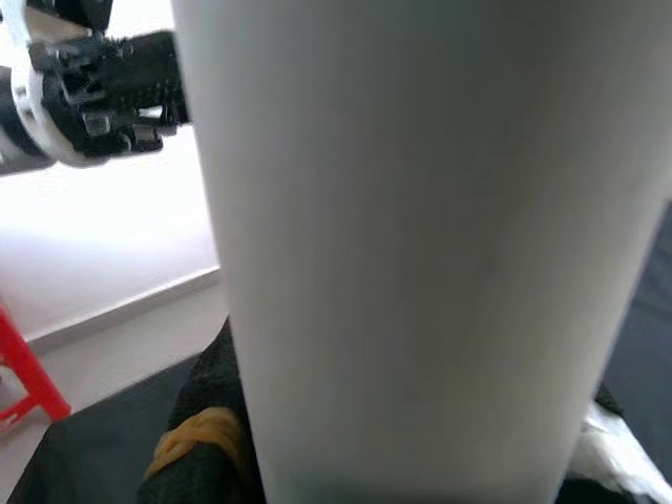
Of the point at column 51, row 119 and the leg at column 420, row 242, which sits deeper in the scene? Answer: The farther one is the point at column 51, row 119.
